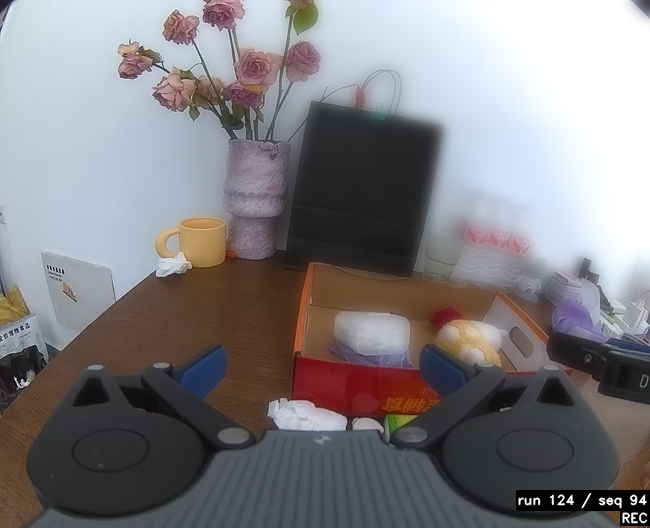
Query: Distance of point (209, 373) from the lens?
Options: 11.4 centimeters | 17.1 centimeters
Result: 11.4 centimeters
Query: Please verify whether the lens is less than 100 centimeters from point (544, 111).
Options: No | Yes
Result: Yes
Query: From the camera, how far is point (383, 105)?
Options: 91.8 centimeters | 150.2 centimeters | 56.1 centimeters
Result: 56.1 centimeters
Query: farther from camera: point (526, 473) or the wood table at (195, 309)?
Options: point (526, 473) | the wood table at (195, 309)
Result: the wood table at (195, 309)
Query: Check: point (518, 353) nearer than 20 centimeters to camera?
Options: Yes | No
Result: No
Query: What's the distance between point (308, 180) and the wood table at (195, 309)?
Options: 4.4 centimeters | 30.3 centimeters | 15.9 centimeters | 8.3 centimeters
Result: 30.3 centimeters
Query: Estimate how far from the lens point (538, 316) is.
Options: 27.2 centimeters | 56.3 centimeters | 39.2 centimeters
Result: 56.3 centimeters
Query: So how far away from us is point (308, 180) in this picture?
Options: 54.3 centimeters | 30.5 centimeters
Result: 54.3 centimeters
